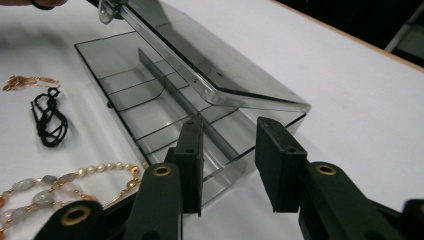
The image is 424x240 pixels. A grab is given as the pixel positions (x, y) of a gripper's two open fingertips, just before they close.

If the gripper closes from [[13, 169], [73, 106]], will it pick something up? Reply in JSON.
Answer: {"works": false, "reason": "slips"}

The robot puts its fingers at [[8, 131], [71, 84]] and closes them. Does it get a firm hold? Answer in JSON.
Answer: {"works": false, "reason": "blocked"}

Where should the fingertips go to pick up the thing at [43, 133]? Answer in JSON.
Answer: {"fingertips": [[32, 92], [67, 148]]}

